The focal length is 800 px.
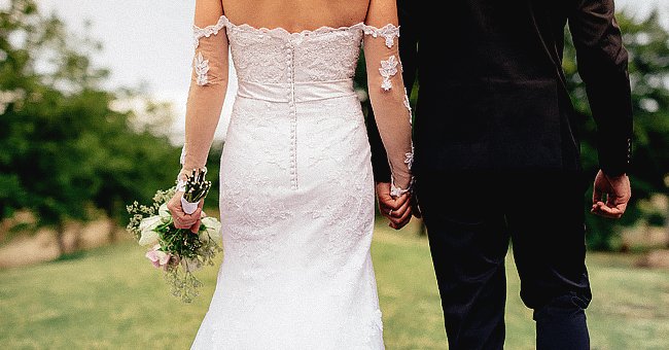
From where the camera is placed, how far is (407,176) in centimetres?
322

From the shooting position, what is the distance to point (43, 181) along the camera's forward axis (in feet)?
48.1

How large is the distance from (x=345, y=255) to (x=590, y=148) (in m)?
16.3

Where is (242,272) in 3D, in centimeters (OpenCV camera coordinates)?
(-35, 37, 309)

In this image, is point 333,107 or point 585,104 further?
point 585,104

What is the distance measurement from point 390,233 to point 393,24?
18.9 meters

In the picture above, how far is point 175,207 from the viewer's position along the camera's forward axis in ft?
10.2

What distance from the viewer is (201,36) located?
9.63 ft

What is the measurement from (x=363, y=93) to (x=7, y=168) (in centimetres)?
724

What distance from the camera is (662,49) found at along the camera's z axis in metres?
18.2

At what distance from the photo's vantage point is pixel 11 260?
1523 centimetres

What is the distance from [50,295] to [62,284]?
3.08ft

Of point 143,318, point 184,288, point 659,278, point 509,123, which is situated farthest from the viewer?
point 659,278

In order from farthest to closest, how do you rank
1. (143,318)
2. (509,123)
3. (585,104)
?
(585,104) → (143,318) → (509,123)

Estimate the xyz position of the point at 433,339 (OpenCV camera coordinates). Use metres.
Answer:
(0.76, 1.26, 6.18)

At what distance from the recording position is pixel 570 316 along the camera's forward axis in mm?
2832

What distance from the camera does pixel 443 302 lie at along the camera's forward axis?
290cm

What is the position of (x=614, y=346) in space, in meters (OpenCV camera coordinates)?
(2.11, 1.29, 6.05)

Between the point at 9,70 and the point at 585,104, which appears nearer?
the point at 9,70

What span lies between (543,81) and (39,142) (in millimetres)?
13152

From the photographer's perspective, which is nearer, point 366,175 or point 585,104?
point 366,175

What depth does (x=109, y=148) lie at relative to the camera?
17797 mm

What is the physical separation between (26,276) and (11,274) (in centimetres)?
66
